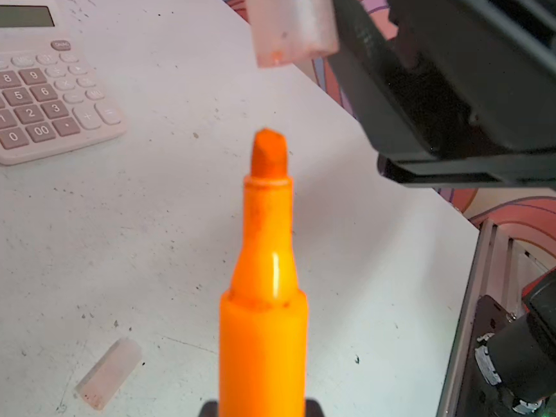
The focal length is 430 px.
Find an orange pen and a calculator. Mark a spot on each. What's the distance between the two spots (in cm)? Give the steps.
Orange pen: pixel (261, 403), depth ~ 6.6 cm
Calculator: pixel (13, 66), depth ~ 34.8 cm
Difference in the image plane ~ 23.0 cm
Depth difference = 34.8 - 6.6 = 28.2 cm
Distance = sqrt(difference in the image plane**2 + depth difference**2) = sqrt(23.0**2 + 28.2**2) = 36.4 cm
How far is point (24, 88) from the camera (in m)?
0.341
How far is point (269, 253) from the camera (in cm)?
6.7
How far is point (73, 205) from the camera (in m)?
0.317
